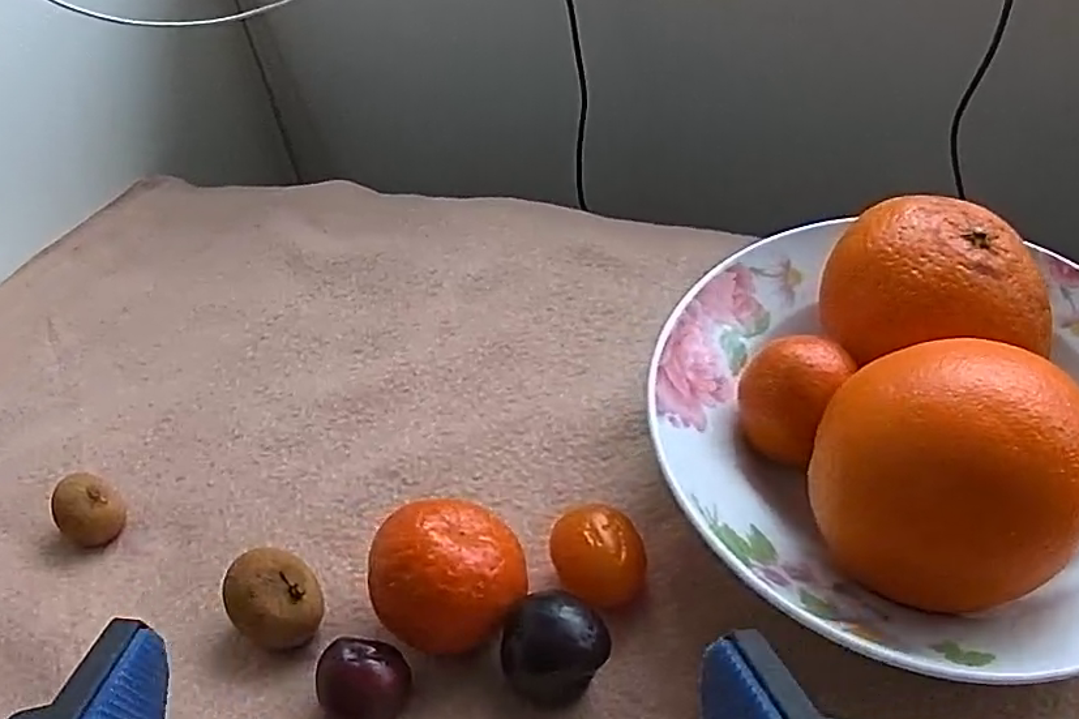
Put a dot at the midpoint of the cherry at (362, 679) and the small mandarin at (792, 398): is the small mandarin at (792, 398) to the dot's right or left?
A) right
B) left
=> A)
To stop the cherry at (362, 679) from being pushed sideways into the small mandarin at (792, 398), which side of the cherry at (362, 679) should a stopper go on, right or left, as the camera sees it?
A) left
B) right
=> B)
